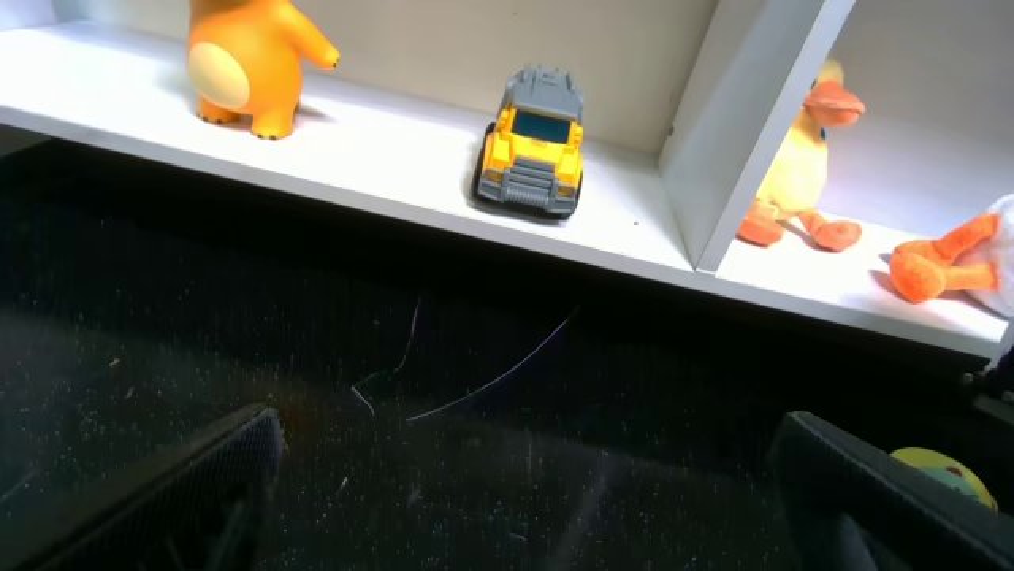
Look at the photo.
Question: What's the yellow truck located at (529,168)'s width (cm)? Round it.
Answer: about 5 centimeters

